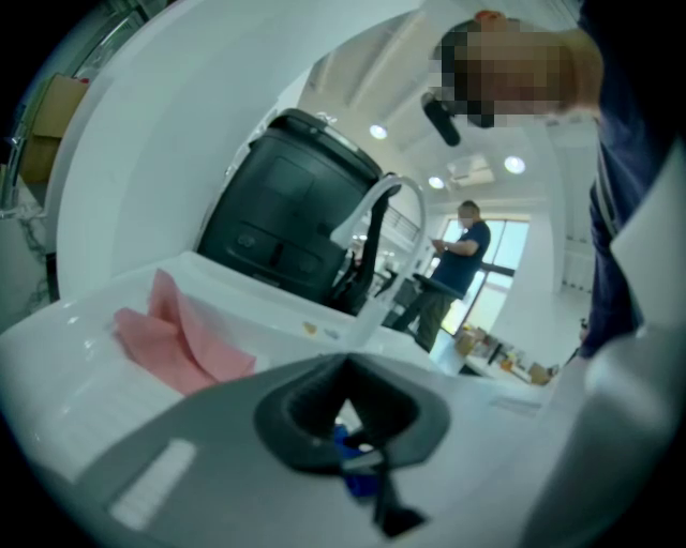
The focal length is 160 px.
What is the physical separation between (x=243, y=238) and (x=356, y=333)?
0.453 m

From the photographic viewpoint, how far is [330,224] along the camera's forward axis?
572mm

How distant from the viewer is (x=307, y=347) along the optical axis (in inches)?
11.59

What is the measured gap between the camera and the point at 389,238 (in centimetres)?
598.0

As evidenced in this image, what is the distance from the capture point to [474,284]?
13.083 feet

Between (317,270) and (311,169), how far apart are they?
36.3 cm

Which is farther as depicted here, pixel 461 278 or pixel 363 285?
pixel 461 278

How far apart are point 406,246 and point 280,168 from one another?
6.473 meters

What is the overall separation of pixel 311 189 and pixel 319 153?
0.455 feet

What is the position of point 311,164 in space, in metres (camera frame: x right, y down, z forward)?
(-0.113, -0.382, 0.482)

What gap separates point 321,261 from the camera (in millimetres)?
599

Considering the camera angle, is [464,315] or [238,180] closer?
[238,180]

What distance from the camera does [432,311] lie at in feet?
3.453

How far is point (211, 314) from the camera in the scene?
8.55 inches

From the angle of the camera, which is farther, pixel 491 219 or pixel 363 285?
pixel 491 219

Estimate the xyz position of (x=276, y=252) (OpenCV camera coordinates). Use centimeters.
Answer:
(-23.3, -8.0, 52.2)

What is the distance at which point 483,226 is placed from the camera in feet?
3.191

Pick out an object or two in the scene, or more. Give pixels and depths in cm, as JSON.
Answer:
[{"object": "dark bin", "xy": [288, 213], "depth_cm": 50.3}]
